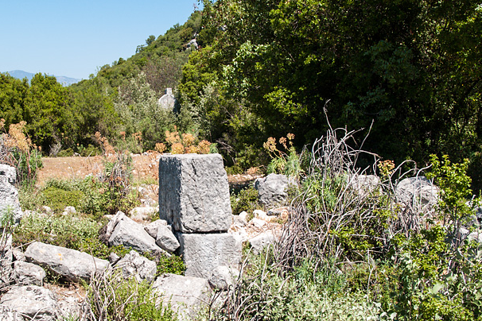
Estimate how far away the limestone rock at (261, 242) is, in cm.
573.4
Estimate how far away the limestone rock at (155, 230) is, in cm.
589.5
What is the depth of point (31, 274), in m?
4.82
